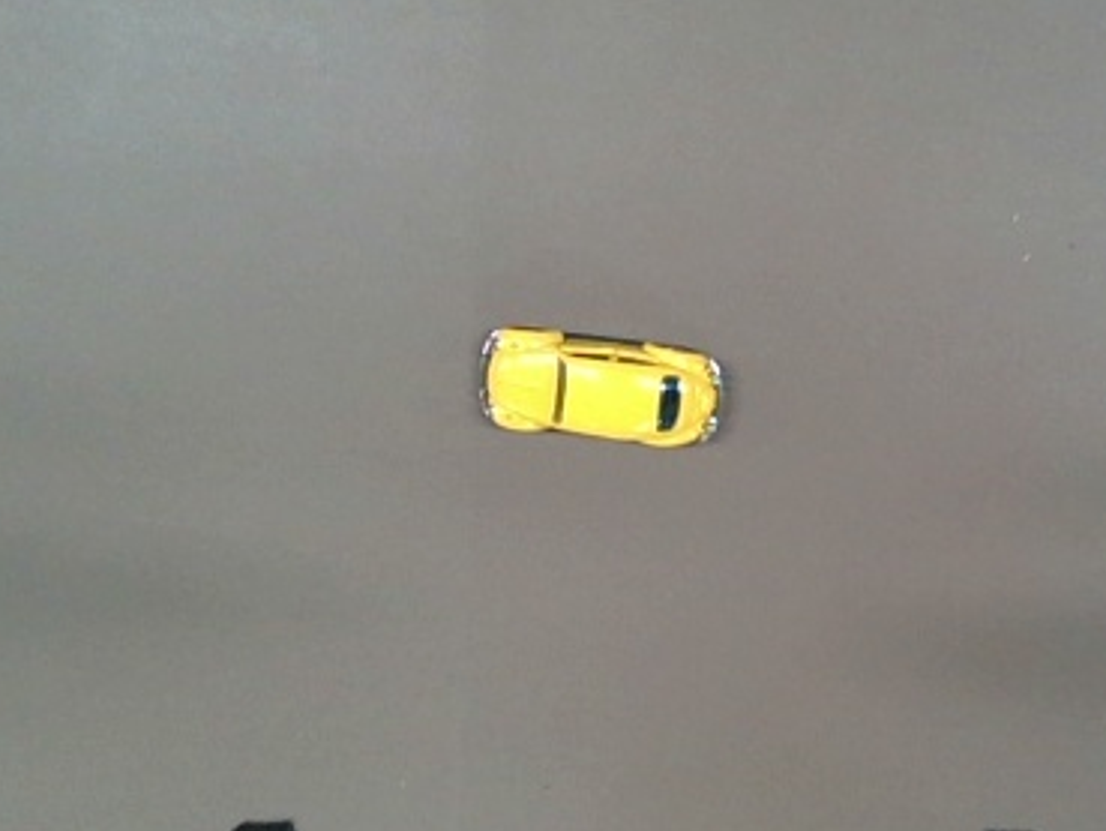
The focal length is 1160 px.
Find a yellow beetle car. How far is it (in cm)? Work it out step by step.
Position in the image: (600, 388)
Edges: (484, 375), (720, 402)
Size in pixels = √((720 - 484)² + (402 - 375)²) = 238 px
Real size ≈ 10.9 cm
Depth = focal length · real size / size in pixels = 1160 · 10.9 / 238 = 53.1 cm
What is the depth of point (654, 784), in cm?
59.5
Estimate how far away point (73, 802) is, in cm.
60.4
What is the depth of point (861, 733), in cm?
58.7
